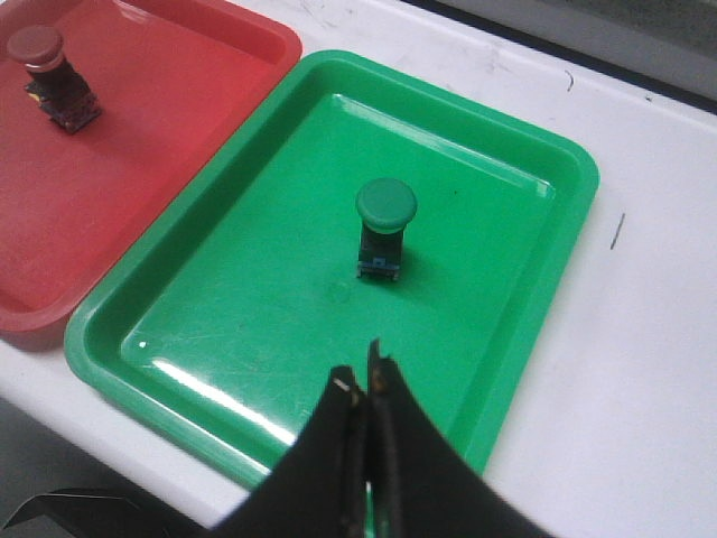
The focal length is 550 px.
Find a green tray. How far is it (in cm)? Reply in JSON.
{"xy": [215, 331], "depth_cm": 37.1}
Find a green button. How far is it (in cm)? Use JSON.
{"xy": [387, 204], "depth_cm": 33.9}
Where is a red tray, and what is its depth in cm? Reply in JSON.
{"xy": [177, 72], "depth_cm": 49.1}
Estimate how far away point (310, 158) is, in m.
0.450
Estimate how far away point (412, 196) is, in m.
0.344
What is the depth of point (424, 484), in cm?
7.1
